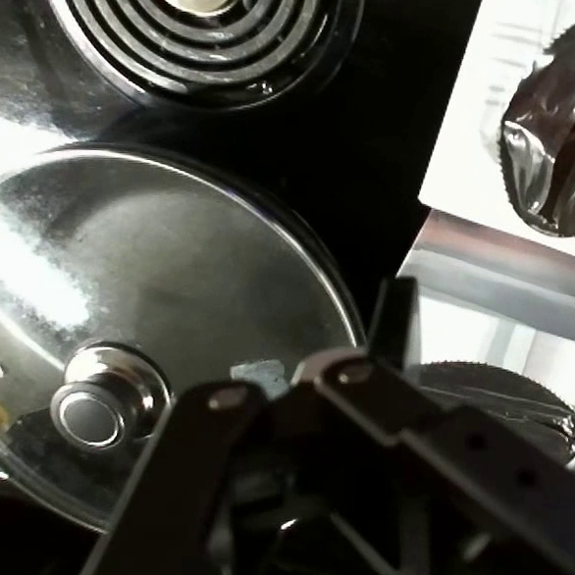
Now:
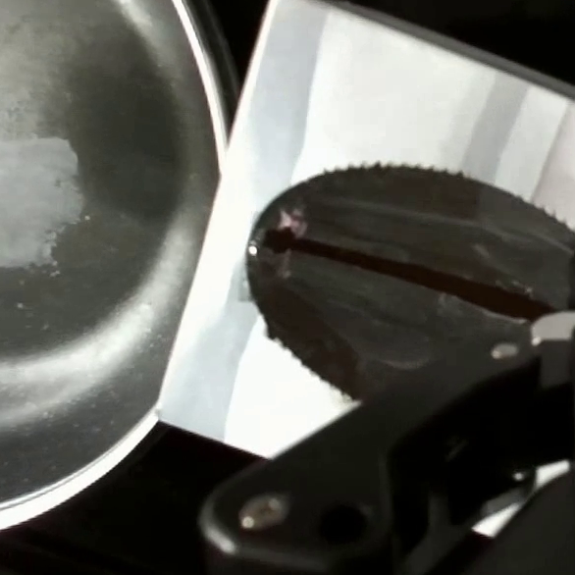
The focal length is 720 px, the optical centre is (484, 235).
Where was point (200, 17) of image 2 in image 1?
[339, 292]
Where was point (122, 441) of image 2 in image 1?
hidden
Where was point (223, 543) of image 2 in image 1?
on the gripper
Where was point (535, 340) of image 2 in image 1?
moved
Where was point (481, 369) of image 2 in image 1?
on the gripper
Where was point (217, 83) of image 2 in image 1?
[351, 325]
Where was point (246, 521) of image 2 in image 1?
on the gripper
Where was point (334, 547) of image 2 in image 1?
on the gripper
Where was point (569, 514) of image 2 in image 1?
on the gripper
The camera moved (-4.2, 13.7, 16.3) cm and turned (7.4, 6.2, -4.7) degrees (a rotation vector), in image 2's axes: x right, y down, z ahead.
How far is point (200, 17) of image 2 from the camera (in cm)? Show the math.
Same point in image 1: (339, 292)
Lens distortion: small
Without the rotation = (339, 292) rotated by (-7.4, -6.2, 4.7) degrees = (244, 374)
Shift in y = 374 − 17 = 357 px
Pixels from centre = 374 − 235 = 139 px
Depth = (focal length × move down − pixels from centre × move ahead) / shift = (720 × 13.7 − 139 × 16.3) / 357 = (9864 − 2265.7) / 357 = 7598.3 / 357 = 21.3 cm
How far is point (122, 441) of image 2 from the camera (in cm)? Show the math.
Same point in image 1: hidden, so can't triangulate
Depth by eye ≈ 24.4 cm
